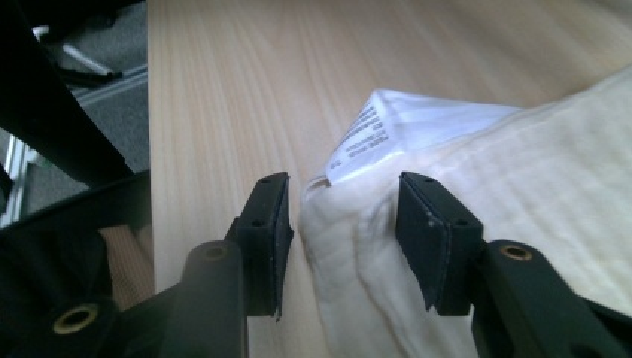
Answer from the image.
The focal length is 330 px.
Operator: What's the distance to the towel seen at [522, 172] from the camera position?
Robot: 11.5 cm.
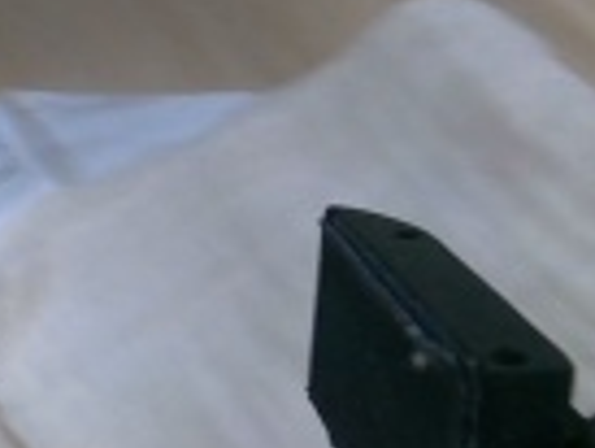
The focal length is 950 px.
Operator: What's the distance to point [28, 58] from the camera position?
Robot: 22.2 cm.
